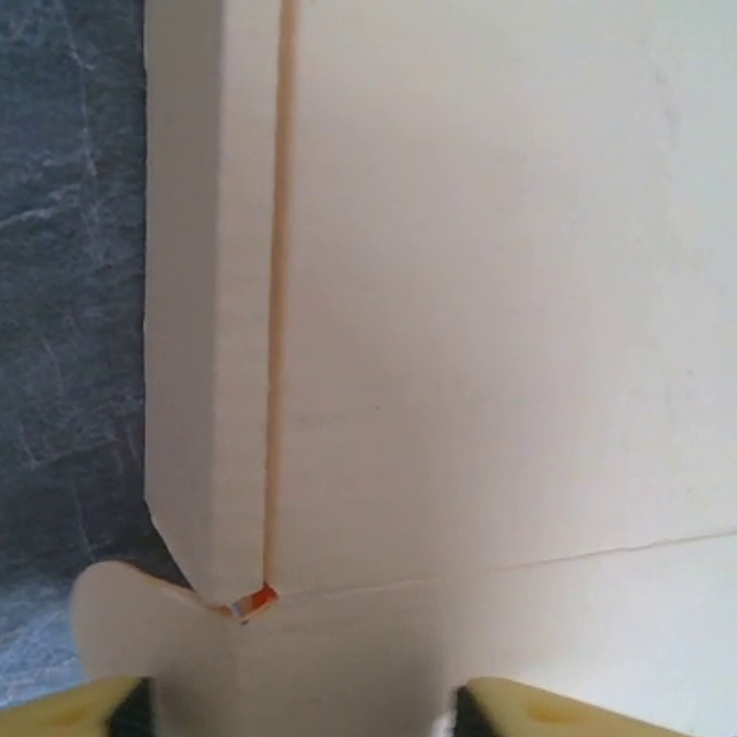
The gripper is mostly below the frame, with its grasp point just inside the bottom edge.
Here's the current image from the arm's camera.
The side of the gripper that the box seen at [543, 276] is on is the right.
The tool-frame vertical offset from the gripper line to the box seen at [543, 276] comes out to 5.2 cm up.
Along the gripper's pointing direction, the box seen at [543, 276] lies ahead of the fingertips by 2.1 cm.
